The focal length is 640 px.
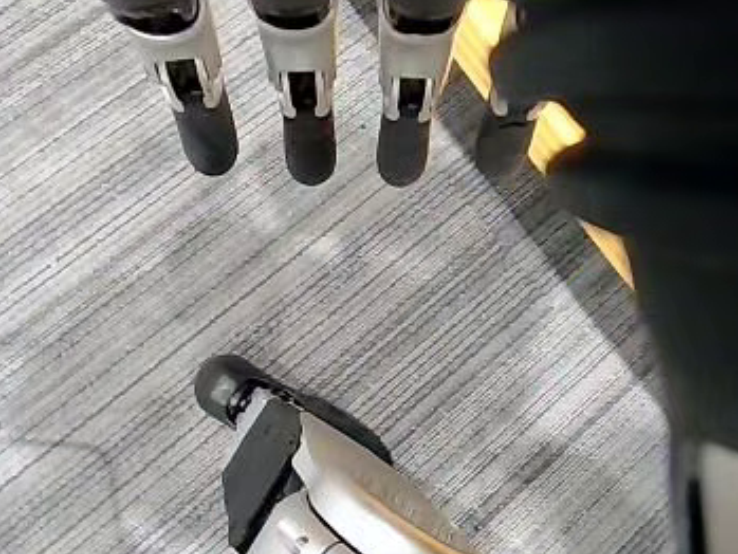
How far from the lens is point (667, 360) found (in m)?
0.066

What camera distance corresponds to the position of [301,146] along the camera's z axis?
187mm

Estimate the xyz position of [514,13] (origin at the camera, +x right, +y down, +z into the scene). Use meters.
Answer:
(0.014, -0.026, 0.064)

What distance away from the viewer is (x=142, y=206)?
570mm

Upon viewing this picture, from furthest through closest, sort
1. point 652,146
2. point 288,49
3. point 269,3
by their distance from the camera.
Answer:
point 288,49
point 269,3
point 652,146

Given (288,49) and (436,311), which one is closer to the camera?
(288,49)

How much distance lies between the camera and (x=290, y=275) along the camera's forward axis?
574mm

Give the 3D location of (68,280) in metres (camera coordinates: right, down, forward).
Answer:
(-0.265, 0.003, 0.555)

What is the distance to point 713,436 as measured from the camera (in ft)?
0.205

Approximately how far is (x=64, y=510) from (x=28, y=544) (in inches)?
1.52

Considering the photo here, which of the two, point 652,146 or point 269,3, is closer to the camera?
point 652,146

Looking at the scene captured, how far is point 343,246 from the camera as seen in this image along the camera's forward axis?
0.581 meters

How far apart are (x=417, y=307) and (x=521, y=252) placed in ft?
0.365

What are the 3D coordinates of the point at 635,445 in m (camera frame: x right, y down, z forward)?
(0.240, 0.152, 0.590)

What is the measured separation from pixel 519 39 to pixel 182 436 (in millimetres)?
542

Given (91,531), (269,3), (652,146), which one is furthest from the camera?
(91,531)

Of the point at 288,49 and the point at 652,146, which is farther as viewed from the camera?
the point at 288,49

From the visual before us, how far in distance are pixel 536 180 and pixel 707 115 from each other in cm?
58.3

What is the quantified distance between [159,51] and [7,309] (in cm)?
49.6

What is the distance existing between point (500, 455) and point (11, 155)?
1.675 feet

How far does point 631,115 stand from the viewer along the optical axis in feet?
0.179

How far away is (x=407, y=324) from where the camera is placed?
57.8 centimetres

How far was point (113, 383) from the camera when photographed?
548 mm
